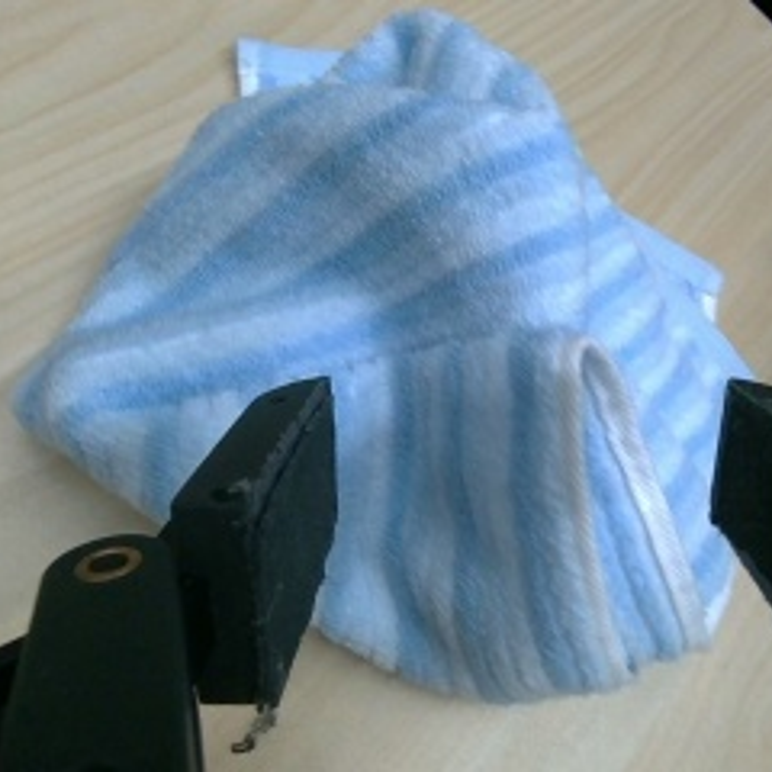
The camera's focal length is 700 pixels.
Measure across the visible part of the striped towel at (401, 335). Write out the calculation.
Actual size ≈ 18.5 cm
Edge pixels: (172, 177), (728, 561)
Size in the image = √((728 − 172)² + (561 − 177)²) = 676 px
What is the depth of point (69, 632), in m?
0.057
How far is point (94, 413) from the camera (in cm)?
15.2
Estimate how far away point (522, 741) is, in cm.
18.2
